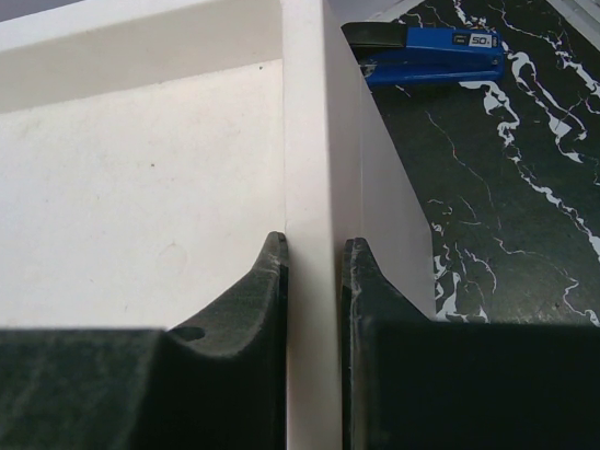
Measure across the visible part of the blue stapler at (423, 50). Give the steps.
Actual size ≈ 4.9 cm
Endpoints: (423, 27), (423, 83)
Size in pixels = 83 - 27 = 56 px
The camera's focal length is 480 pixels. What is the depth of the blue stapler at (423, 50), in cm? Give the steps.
Distance = focal length × actual size / size in pixels = 480 × 4.9 / 56 = 42.0 cm
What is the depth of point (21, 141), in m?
0.214
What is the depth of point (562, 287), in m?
0.356
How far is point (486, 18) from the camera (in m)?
0.461
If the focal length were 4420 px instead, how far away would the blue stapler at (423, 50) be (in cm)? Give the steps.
Distance = focal length × actual size / size in pixels = 4420 × 4.9 / 56 = 386.8 cm
